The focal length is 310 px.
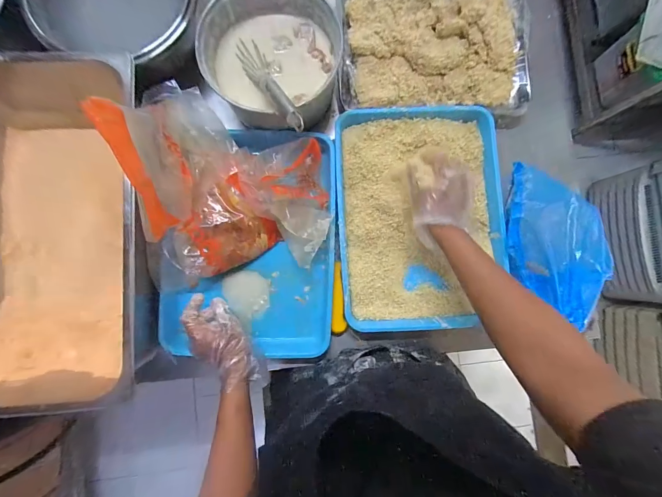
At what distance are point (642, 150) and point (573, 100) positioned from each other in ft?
1.295

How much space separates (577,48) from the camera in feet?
4.453

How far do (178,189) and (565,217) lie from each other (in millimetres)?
661

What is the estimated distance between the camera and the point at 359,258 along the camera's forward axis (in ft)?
1.928

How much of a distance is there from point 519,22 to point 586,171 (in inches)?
46.97

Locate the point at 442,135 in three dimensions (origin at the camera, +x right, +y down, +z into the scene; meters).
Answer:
(0.212, -0.216, 0.588)

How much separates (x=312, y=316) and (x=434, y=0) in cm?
64.8

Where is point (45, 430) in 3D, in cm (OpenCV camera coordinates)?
(-103.2, 65.7, 111.6)

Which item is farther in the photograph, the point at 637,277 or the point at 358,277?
the point at 637,277

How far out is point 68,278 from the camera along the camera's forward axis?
1.901 ft

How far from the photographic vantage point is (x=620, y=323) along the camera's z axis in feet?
4.222

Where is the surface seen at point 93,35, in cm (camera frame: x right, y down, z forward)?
(-40.3, -36.0, 52.2)

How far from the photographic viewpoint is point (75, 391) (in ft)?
2.240

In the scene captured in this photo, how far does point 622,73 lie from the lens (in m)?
1.202

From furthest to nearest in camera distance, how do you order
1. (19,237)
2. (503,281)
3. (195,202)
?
(19,237) → (195,202) → (503,281)

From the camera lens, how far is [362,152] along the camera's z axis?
586mm

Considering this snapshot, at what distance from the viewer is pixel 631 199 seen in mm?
1243

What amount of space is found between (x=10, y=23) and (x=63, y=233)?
0.333 m

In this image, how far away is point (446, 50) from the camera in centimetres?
57.2

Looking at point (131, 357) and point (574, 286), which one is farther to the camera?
point (574, 286)

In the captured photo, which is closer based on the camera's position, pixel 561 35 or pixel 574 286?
pixel 574 286

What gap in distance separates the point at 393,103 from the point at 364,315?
0.408 m

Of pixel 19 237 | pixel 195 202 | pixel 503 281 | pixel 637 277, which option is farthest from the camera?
pixel 637 277
